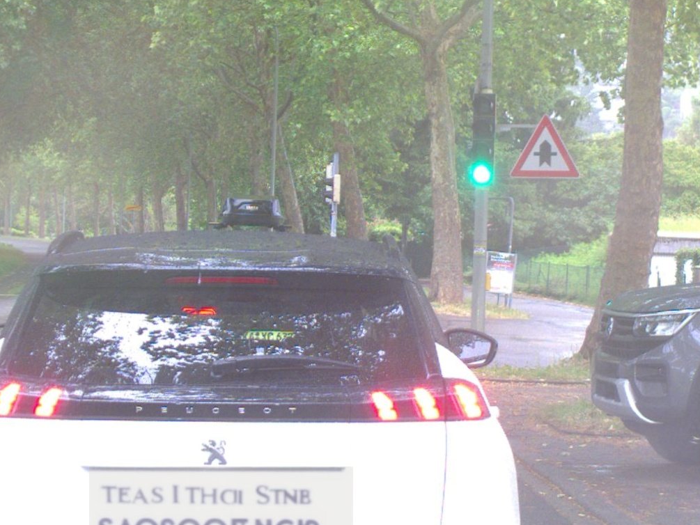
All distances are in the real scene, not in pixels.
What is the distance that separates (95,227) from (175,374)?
446mm

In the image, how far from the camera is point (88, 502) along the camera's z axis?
6359mm

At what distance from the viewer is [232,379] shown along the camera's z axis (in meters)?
6.35

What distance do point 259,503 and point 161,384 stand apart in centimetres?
41

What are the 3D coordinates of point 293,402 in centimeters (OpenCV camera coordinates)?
(-15, 37, 634)

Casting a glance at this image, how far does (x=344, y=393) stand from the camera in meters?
6.37

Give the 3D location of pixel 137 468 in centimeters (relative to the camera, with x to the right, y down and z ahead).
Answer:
(-56, 54, 631)

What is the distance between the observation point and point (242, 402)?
6.34 metres

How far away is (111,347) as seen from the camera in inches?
253

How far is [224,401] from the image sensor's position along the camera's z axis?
634 cm

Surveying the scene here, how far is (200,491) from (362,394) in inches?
19.9

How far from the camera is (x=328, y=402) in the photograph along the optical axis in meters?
6.36

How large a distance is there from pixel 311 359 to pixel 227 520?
0.48 m

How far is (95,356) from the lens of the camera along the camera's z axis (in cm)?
639

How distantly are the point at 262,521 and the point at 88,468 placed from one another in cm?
48

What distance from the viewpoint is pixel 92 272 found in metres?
6.39

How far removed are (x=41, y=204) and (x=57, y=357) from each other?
42 cm

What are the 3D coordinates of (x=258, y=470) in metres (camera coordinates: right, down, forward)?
(-0.24, 0.55, 6.32)
